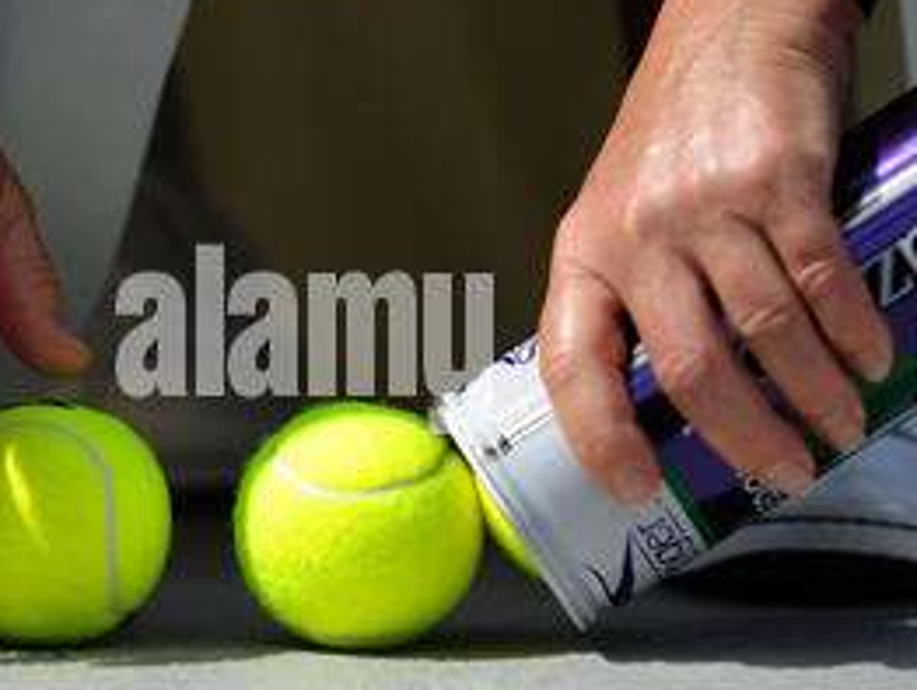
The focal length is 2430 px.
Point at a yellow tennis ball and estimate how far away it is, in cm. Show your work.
Pixel: (358, 527)
Edges: (264, 446), (456, 604)
Span in the image = sqrt((456 - 264)^2 + (604 - 446)^2) = 249 px
Real span: about 6.6 cm
Distance from the camera = focal length * real span / span in the image = 2430 * 6.6 / 249 = 64.4 cm
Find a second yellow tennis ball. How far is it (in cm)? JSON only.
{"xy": [47, 523], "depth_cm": 64.2}
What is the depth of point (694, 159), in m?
0.601
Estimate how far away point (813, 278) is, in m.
0.598
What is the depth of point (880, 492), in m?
0.722
